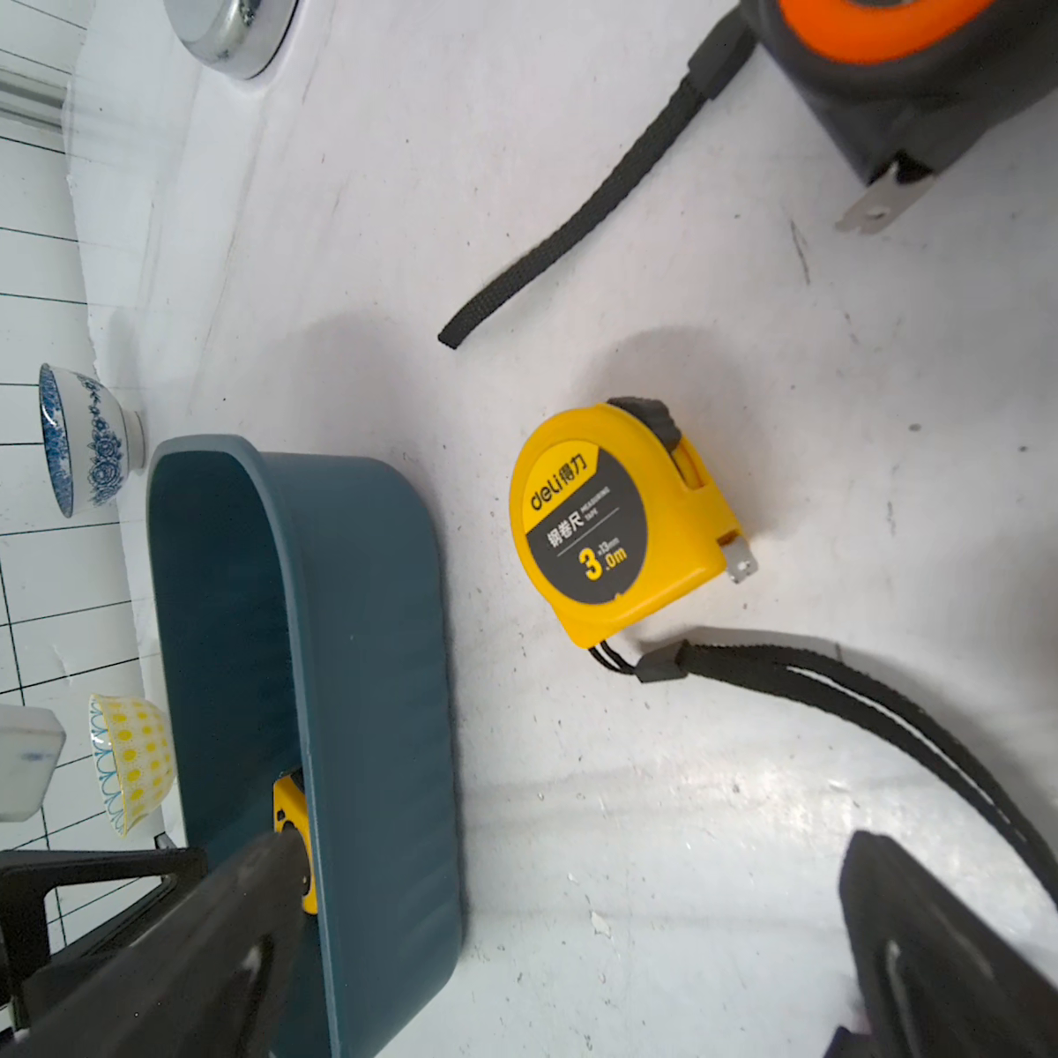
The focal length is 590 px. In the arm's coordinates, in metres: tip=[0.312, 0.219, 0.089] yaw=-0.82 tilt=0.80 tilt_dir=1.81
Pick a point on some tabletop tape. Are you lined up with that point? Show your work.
Tabletop tape: at (622, 523)
Spot straight below the gripper: (772, 719)
Error right in the picture ≈ -0.026 m
Error up in the picture ≈ 0.046 m
Picture right, in the arm's axes = (cos(yaw), sin(yaw)) = (cos(-0.82), sin(-0.82)) = (0.682, -0.731)
Picture up, in the arm's axes = (-sin(yaw), cos(yaw)) = (0.731, 0.682)
Move = error right × picture right + error up × picture up = -0.026 × (0.682, -0.731) + 0.046 × (0.731, 0.682) = (0.016, 0.050) m
Target = tip + move = (0.312, 0.219) + (0.016, 0.050) = (0.328, 0.269) m
Length of the move = √(0.016² + 0.050²) = 0.052 m
Lined up (within 0.02 m)? 0.052 ≥ 0.02, so no
